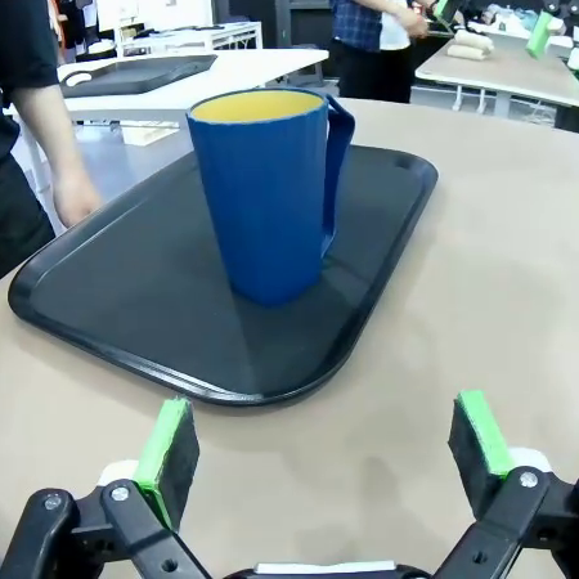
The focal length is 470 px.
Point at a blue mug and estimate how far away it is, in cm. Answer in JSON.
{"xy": [270, 161], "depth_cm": 23.0}
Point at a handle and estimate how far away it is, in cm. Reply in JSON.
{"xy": [342, 122], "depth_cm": 28.6}
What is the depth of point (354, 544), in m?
0.17
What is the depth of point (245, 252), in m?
0.27
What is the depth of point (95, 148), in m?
3.15
